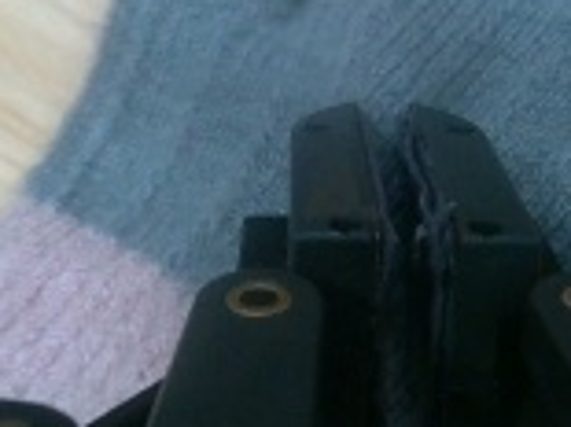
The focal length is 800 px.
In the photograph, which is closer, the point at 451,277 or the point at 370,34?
the point at 451,277

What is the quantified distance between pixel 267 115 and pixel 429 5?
0.026 metres

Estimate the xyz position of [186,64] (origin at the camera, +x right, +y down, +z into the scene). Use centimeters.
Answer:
(-1.4, -2.1, 11.0)

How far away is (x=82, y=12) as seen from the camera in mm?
154

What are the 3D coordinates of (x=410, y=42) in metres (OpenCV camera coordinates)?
(0.016, -0.022, 0.102)

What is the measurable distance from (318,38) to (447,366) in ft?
0.166

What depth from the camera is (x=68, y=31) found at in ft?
0.500

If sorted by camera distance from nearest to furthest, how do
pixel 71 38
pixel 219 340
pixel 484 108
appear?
pixel 219 340 → pixel 484 108 → pixel 71 38

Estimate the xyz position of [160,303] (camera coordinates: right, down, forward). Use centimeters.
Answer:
(-1.6, 1.1, 10.4)

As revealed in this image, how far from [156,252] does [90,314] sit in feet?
0.039

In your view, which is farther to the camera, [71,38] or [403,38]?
[71,38]

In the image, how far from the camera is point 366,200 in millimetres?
75

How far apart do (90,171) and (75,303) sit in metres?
0.018

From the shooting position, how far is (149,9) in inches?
4.52

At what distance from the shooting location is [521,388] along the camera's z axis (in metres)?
0.072

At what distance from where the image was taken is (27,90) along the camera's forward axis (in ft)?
0.490

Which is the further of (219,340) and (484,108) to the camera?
(484,108)

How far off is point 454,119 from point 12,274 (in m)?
0.068

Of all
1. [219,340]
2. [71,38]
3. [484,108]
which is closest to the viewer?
[219,340]

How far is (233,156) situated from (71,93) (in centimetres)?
5.7

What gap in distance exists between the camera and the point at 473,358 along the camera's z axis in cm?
7.2

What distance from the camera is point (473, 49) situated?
99 mm

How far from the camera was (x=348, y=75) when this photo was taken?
10.3 cm
